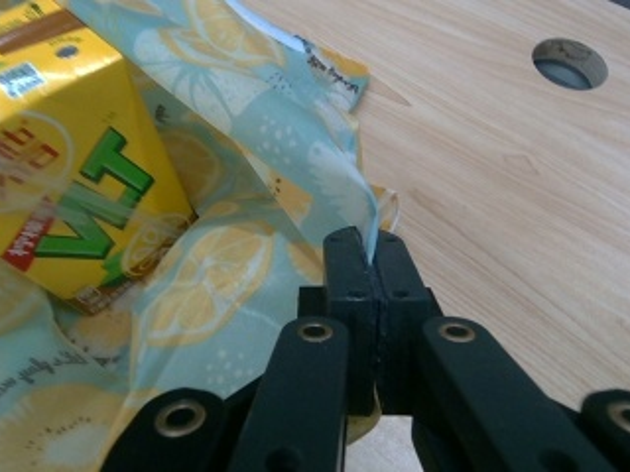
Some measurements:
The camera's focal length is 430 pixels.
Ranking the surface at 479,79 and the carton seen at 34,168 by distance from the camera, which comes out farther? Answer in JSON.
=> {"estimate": "surface at 479,79"}
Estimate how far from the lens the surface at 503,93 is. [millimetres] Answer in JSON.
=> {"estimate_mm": 267}
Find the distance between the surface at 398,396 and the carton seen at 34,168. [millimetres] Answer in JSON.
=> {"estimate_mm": 118}
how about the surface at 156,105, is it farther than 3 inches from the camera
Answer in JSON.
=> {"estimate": true}
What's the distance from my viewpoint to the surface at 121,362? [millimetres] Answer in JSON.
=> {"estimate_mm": 182}
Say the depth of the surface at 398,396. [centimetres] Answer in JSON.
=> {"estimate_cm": 8.0}
